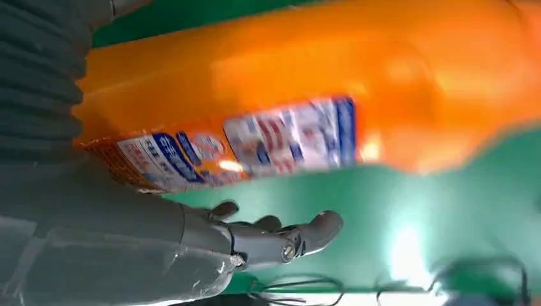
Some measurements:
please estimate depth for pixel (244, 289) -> 24.0 inches
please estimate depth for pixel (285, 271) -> 19.4 inches
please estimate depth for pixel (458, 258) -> 15.1 inches
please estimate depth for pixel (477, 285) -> 18.2 inches
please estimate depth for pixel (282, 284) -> 21.9 inches
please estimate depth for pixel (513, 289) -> 18.1 inches
